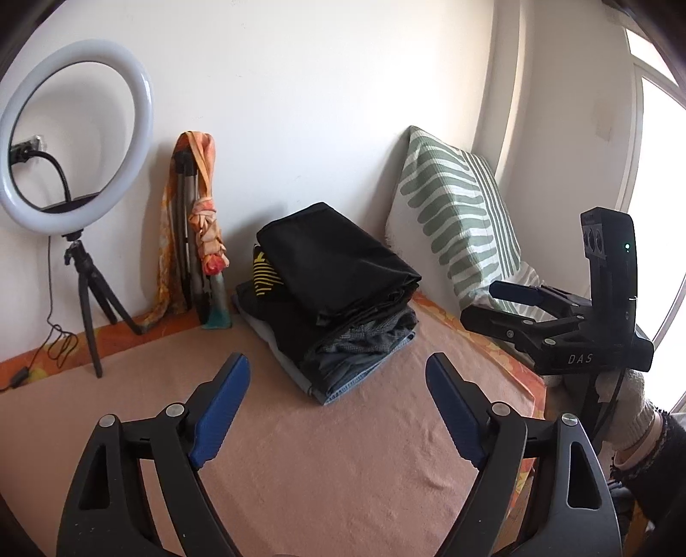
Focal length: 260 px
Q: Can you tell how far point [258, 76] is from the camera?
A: about 31.9 centimeters
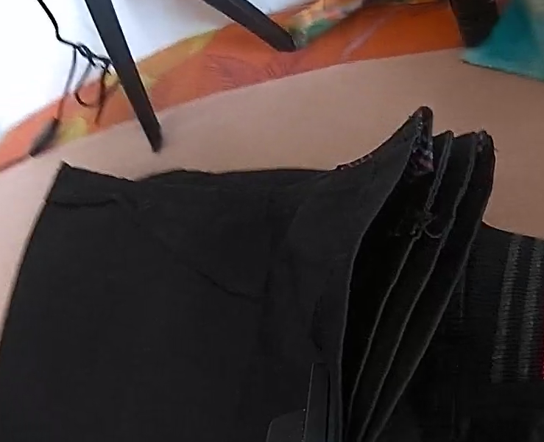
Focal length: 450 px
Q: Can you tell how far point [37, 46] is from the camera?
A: about 43.1 centimeters
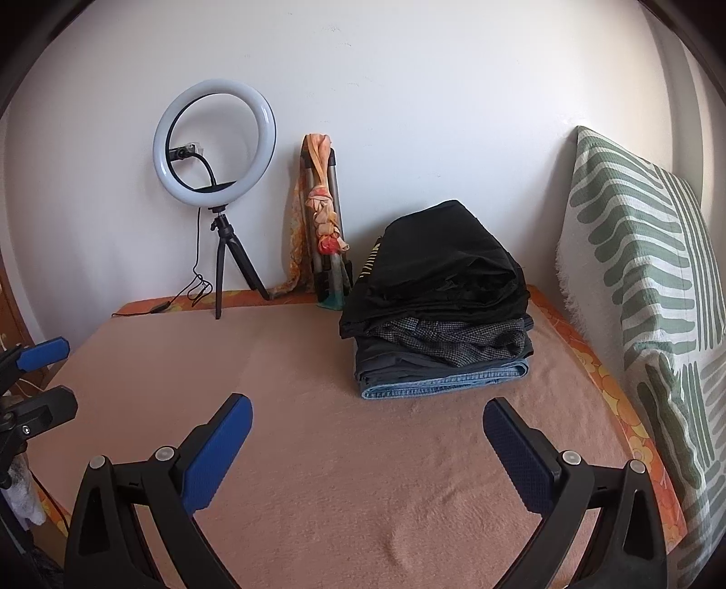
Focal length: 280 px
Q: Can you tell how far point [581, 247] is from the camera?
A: about 43.7 centimeters
